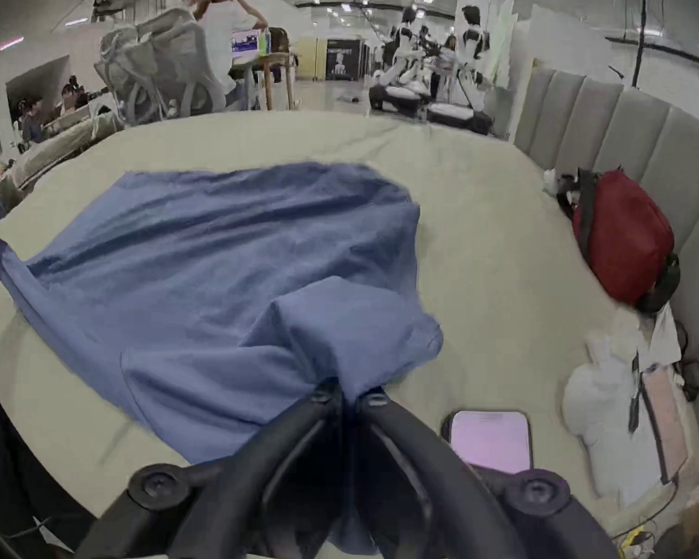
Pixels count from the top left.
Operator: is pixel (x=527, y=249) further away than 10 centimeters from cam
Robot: Yes
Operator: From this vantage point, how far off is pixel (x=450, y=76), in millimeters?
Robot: 2592 millimeters
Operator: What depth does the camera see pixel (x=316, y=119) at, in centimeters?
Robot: 76.3 centimeters
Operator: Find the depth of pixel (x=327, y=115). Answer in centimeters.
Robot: 82.2 centimeters
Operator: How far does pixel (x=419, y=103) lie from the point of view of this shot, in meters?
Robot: 2.921 meters
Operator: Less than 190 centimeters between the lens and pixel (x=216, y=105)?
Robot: Yes
